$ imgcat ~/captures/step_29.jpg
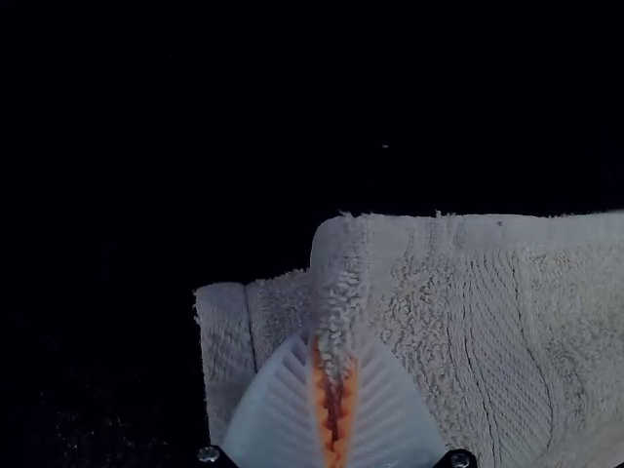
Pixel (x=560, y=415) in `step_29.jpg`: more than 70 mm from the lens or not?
Yes.
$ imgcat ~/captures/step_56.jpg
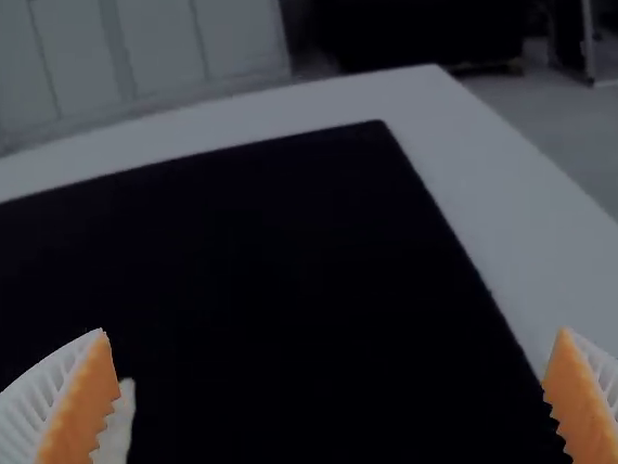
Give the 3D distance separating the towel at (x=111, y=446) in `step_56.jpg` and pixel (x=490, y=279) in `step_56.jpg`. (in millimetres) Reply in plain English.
Around 358 mm.
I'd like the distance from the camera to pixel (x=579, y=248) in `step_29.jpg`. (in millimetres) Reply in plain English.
176 mm.
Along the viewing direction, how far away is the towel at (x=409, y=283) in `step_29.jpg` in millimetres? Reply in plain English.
159 mm.
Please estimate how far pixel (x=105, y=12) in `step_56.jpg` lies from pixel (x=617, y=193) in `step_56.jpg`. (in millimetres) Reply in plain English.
About 2876 mm apart.
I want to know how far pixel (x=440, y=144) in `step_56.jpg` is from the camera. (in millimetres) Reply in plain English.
Around 780 mm.
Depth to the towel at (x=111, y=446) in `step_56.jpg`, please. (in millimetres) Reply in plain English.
Maybe 400 mm.
